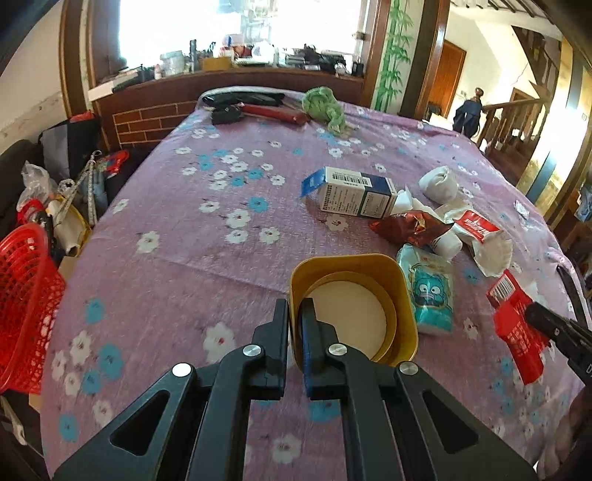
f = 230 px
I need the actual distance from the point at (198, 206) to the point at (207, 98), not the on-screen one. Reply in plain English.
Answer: It comes to 0.412 meters.
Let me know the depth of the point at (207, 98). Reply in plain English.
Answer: Looks like 0.446 meters.
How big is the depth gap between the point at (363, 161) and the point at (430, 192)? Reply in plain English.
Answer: by 0.053 meters
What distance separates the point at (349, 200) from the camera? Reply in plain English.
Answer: I'd estimate 0.219 meters.
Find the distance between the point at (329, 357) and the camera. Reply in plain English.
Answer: Somewhere near 0.073 meters.
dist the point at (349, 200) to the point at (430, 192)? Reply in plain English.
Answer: Best guess: 0.148 meters.
